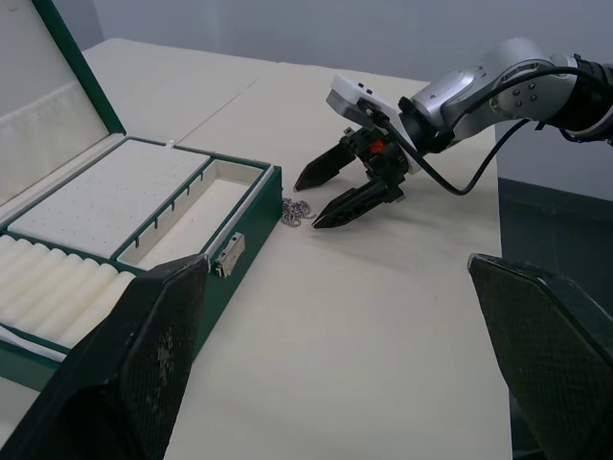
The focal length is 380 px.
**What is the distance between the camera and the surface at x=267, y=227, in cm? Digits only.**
34.6

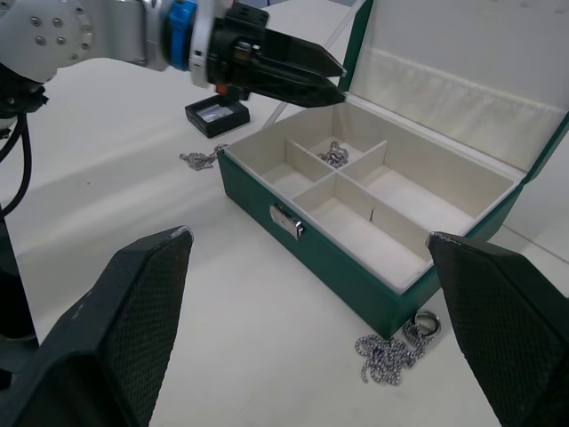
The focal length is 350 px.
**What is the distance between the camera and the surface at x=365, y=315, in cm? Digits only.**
26.5

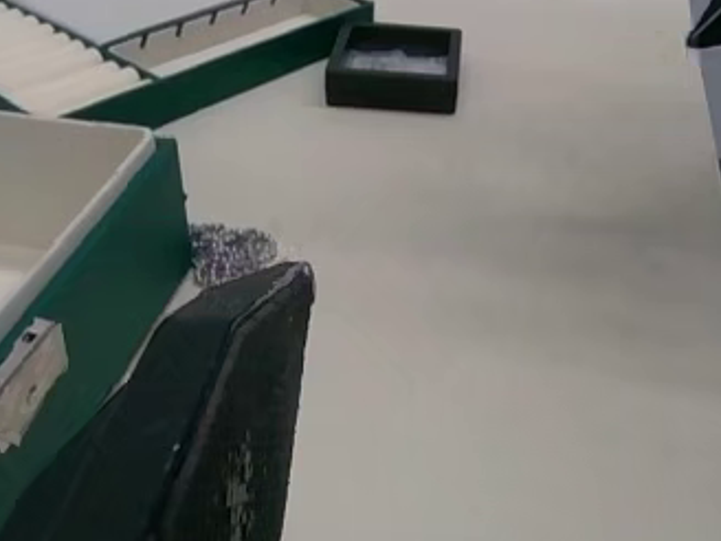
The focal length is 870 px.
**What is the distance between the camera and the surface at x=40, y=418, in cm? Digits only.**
24.6

